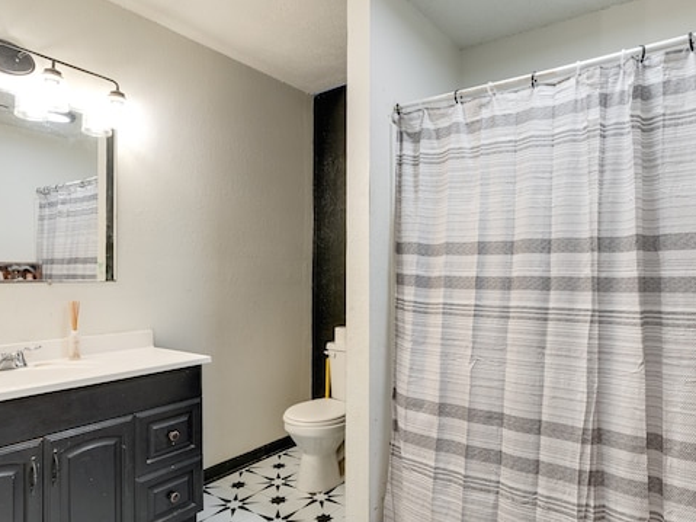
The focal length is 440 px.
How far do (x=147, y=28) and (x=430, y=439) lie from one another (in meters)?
2.44

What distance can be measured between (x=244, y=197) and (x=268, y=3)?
108cm

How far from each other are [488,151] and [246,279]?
1720 millimetres

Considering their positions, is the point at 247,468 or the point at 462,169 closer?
the point at 462,169

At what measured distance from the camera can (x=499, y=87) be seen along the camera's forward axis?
6.26 ft

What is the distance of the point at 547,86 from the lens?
1.63 meters

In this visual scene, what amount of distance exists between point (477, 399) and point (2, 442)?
165 centimetres

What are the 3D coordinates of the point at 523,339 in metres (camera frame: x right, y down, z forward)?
(0.66, 0.30, 1.60)

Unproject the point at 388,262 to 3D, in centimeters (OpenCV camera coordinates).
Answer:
(19, 1, 201)

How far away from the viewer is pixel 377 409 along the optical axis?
6.31ft

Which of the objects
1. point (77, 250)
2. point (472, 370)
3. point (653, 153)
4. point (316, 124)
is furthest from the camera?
point (316, 124)

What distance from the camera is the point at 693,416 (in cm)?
128

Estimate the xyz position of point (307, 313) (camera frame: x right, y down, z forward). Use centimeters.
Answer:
(-29, 39, 323)

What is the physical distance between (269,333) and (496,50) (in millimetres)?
2199

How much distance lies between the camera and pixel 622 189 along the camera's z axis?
4.72 ft

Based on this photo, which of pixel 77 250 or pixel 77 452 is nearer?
pixel 77 452

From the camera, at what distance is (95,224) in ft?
7.12

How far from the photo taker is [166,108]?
2.46 meters

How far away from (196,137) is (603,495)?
2.56 metres

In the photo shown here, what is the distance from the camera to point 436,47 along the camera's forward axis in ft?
7.73

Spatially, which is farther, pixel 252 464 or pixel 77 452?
pixel 252 464

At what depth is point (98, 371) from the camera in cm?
177

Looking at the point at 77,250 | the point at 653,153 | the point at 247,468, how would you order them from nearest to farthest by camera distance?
the point at 653,153 < the point at 77,250 < the point at 247,468
